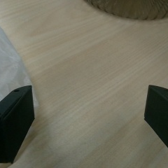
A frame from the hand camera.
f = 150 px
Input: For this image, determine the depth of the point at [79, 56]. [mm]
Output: It's roughly 158 mm from the lens.
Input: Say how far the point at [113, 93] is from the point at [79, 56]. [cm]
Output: It comes to 5.3 cm.
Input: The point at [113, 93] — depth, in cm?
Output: It's 13.6 cm away.
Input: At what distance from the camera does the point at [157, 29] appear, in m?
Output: Maybe 0.189 m.
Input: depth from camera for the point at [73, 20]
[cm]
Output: Estimated at 18.9 cm.
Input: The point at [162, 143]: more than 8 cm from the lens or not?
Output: Yes
